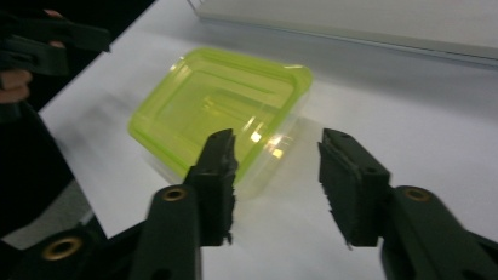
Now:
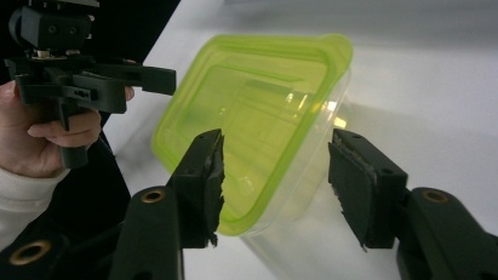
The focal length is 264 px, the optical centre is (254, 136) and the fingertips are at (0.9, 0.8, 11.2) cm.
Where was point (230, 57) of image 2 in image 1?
[212, 66]
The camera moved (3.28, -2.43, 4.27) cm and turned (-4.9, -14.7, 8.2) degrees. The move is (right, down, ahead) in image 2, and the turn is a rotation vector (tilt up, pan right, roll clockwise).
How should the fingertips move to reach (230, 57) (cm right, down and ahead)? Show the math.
Match in image 1: (212, 66)
Lens distortion: small
Without the rotation = (212, 66) rotated by (4.9, 14.7, -8.2) degrees = (268, 44)
Disparity in x = 268 − 230 = 38 px
Pixels from centre = 268 − 254 = 14 px
Depth = (focal length × move right − pixels from centre × move ahead) / disparity = (264 × 3.28 − 14 × 4.27) / 38 = (865.92 − 59.78) / 38 = 806.14 / 38 = 21.2 cm
Right of the camera = (x − centre x) × depth / focal length = (230 − 254) × 21.2 / 264 = -1.9 cm
Down from the camera = (y − centre y) × depth / focal length = (57 − 136) × 21.2 / 264 = -6.3 cm
Offset = (right, down, depth) − fingertips = (-1.9, -6.3, 21.2) − (0.9, 0.8, 11.2) = (-2.8, -7.1, 10.0) cm
Between the fingers? no
